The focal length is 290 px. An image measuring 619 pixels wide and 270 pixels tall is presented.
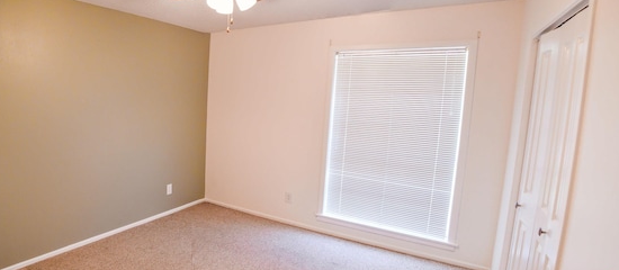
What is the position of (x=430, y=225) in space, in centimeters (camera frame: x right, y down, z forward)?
(114, 86, 280)

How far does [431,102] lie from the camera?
268 cm

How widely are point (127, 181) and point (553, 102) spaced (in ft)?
11.8

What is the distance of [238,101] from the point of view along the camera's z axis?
3.63 meters

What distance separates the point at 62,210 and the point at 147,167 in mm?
860

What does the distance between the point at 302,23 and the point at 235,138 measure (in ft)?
5.37

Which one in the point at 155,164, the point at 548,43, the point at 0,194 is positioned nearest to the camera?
the point at 548,43

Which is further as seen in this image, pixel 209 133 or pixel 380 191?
pixel 209 133

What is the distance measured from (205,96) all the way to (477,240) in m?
3.42

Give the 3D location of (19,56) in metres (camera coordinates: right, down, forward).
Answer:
(-2.26, -0.61, 2.15)

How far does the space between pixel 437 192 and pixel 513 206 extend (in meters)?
0.70

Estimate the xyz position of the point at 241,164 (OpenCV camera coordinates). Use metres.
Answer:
(-0.88, 0.38, 3.68)

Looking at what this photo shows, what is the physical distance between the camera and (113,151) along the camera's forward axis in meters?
2.85

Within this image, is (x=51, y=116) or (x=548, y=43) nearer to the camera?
(x=548, y=43)

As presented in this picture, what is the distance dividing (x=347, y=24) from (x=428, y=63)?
0.89 metres

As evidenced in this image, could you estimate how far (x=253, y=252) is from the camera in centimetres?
274

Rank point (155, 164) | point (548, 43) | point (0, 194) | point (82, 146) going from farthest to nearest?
point (155, 164), point (82, 146), point (0, 194), point (548, 43)

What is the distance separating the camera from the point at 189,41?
11.4 ft

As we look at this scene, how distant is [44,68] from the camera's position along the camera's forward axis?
2.29 metres

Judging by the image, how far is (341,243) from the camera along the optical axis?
302 cm

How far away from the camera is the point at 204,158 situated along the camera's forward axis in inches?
154

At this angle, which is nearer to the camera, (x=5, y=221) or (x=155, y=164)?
(x=5, y=221)

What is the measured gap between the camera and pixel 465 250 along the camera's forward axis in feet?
8.73
